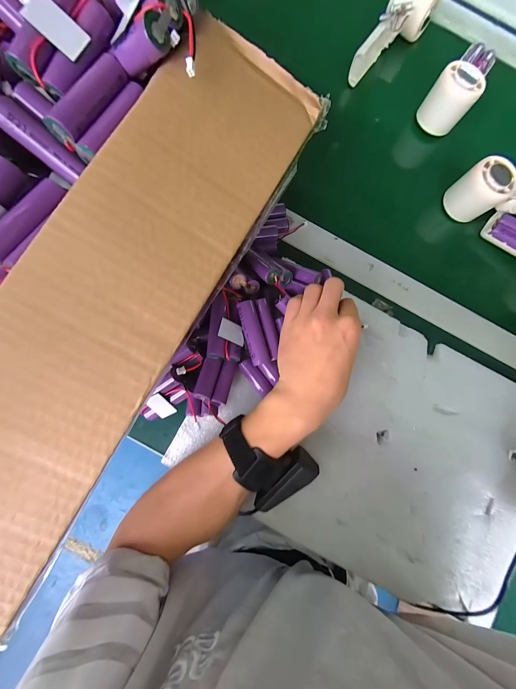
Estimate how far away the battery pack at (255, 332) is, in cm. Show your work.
Edges: (242, 301), (263, 363)
Physical size ≈ 6.7 cm
Size in pixels = sqrt((263 - 242)^2 + (363 - 301)^2) = 65 px
Focal length ≈ 260 px
Distance = focal length * physical size / size in pixels = 260 * 6.7 / 65 = 26.8 cm
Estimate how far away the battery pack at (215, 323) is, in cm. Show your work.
Edges: (222, 292), (216, 359)
Physical size ≈ 6.9 cm
Size in pixels = sqrt((222 - 216)^2 + (359 - 292)^2) = 67 px
Distance = focal length * physical size / size in pixels = 260 * 6.9 / 67 = 26.8 cm
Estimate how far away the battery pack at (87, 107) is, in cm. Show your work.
Edges: (122, 65), (60, 142)
Physical size ≈ 6.5 cm
Size in pixels = sqrt((122 - 60)^2 + (142 - 65)^2) = 99 px
Distance = focal length * physical size / size in pixels = 260 * 6.5 / 99 = 17.1 cm
